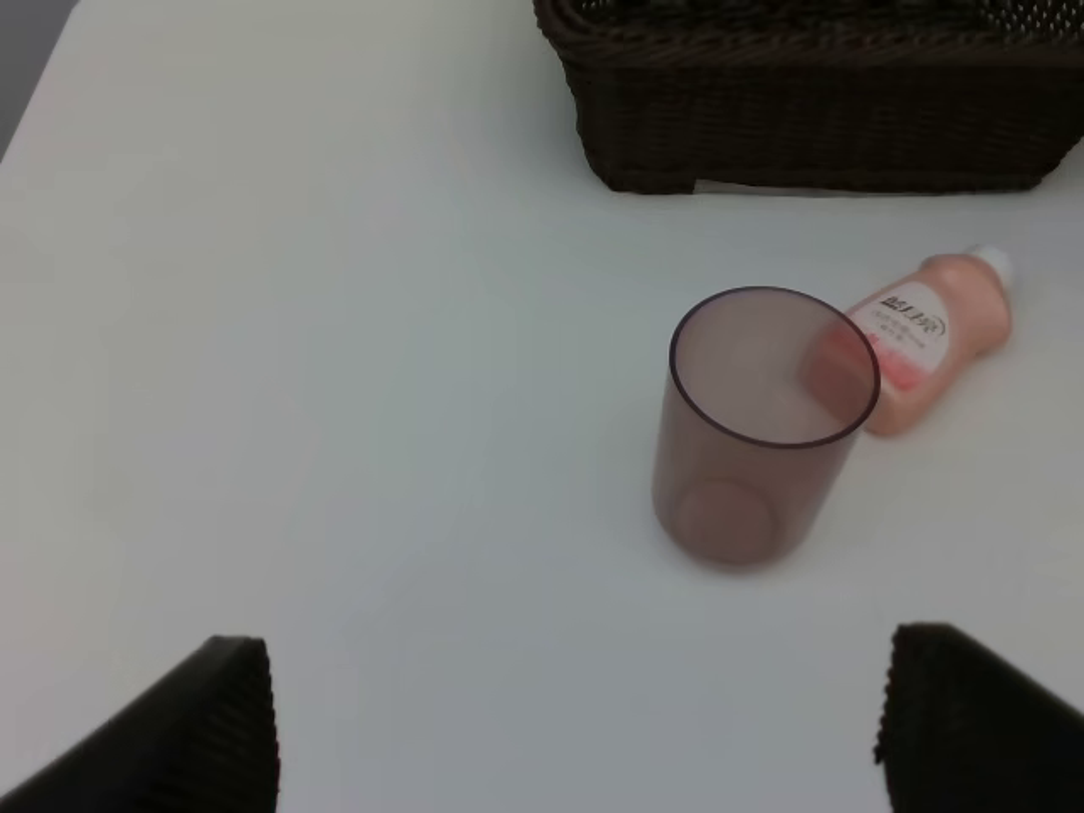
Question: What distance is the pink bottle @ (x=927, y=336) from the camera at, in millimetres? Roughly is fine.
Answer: 422 mm

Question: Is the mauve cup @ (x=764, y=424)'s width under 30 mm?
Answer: No

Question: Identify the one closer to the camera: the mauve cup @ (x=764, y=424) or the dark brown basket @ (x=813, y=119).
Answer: The mauve cup

